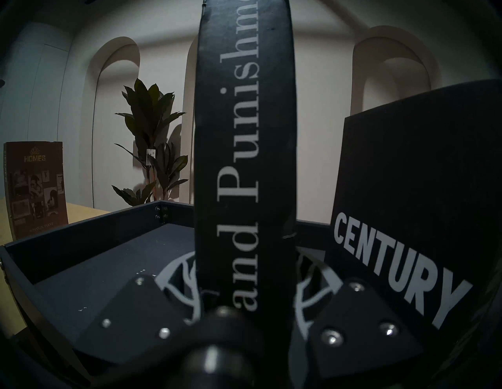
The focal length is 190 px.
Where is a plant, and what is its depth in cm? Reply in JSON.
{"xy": [149, 122], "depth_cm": 133.7}
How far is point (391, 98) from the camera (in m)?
1.360
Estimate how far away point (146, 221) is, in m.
0.410
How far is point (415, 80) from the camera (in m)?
1.283
